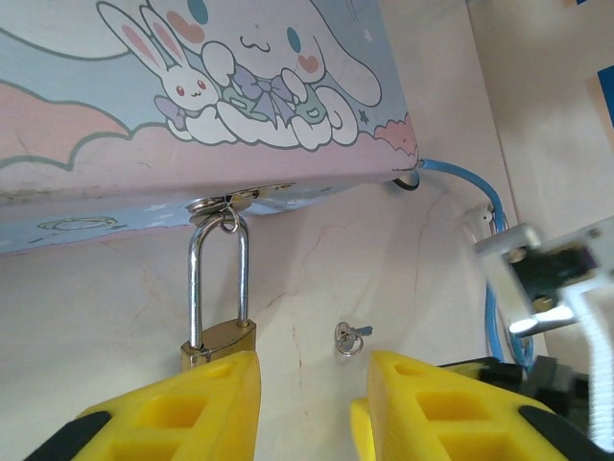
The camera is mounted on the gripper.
Q: Give the coordinates of the padlock relative to where the fingertips meet when the gripper is closed, in cm, camera axes x right, y down, z forward.
A: (-3.4, 0.5, 4.4)
Q: Output the position of the key minus the position of the fingertips, along camera axes x right, y down, z forward, in cm.
A: (2.1, 2.7, 12.3)
